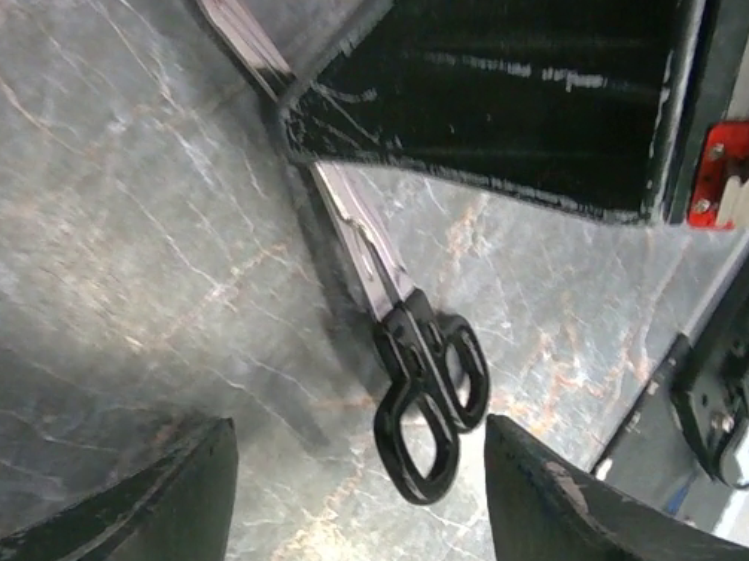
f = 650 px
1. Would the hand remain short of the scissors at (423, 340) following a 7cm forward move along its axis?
Nope
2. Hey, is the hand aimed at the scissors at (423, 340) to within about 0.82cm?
Nope
